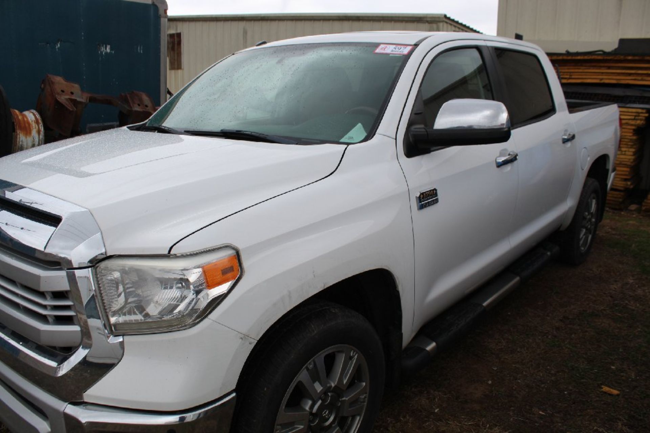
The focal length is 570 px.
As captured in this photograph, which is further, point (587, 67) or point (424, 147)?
point (587, 67)

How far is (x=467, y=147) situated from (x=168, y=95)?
611 cm

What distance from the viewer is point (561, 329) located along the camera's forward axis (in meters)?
3.78

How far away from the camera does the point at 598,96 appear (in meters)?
7.50

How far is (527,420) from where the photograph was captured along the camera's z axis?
275cm

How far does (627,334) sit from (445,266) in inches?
72.3

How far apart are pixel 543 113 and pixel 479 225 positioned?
1.45 meters

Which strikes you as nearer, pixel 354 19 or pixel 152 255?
pixel 152 255

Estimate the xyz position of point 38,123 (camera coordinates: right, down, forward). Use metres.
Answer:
(-2.47, -0.80, 4.91)

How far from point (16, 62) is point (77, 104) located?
4.49 ft

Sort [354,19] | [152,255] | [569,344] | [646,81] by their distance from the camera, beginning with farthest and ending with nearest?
[354,19]
[646,81]
[569,344]
[152,255]

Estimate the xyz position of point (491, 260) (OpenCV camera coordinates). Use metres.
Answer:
(0.91, 0.24, 3.11)

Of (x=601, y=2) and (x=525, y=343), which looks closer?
(x=525, y=343)

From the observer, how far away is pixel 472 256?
9.56 feet

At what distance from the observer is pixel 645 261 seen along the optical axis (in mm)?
5238

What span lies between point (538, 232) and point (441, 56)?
1.46 meters

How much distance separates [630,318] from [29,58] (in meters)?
6.09

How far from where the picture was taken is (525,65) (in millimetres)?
3951

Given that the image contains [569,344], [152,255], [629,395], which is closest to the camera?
[152,255]

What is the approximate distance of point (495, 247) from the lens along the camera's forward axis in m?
3.15

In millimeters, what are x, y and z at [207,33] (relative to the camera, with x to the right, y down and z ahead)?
(-2758, -4286, 13328)

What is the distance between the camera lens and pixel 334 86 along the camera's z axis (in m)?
2.74

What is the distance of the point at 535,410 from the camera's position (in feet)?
9.30
